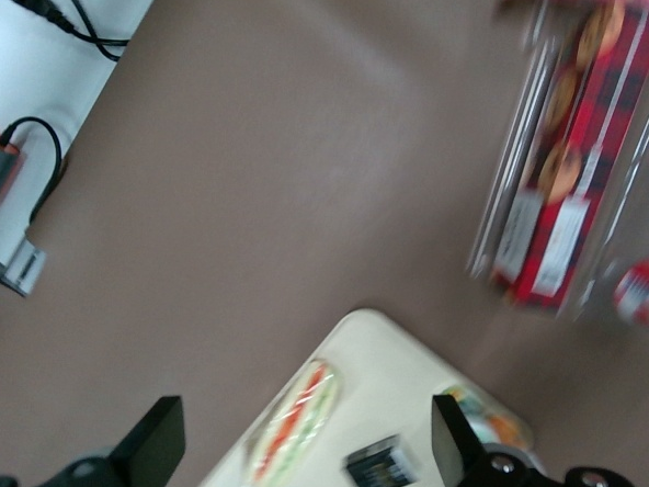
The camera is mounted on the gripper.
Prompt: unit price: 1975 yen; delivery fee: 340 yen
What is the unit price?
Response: 1975 yen

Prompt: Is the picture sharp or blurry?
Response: It is rather blurry, especially toward the upper right.

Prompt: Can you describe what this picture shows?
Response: A tilted, blurry view past two black gripper fingers shows a pale tray holding a few packaged items, a red plaid package in clear plastic at the upper right, and black cables on a white surface at the upper left, all around a plain brownish surface.

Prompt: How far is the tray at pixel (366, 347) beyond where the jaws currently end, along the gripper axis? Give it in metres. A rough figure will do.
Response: 0.33 meters

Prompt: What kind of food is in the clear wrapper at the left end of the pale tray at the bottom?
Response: Sandwich

